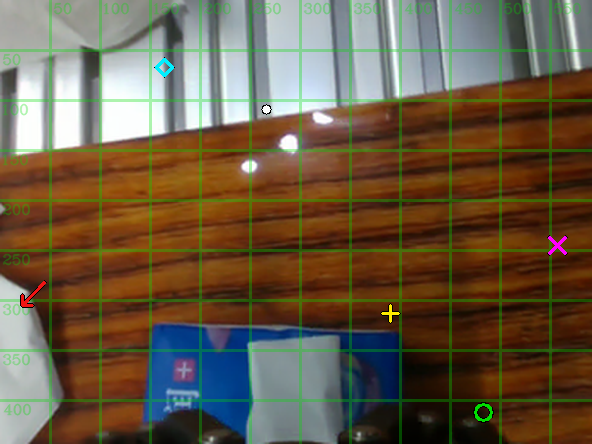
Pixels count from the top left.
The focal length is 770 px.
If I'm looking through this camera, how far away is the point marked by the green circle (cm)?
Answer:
The camera is separated from the point marked by the green circle by 31.0 centimetres.
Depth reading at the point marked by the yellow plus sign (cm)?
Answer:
The point marked by the yellow plus sign appears at a camera distance of 32.2 centimetres.
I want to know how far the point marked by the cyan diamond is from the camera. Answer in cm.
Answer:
The camera is separated from the point marked by the cyan diamond by 35.7 centimetres.
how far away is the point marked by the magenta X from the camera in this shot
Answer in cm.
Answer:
The camera depth at the point marked by the magenta X is 32.1 centimetres.
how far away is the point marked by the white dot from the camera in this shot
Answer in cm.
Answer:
From where the picture was taken, the point marked by the white dot is about 34.8 centimetres away.
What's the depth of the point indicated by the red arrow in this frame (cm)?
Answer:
The distance between the lens and the point indicated by the red arrow is 32.5 centimetres.
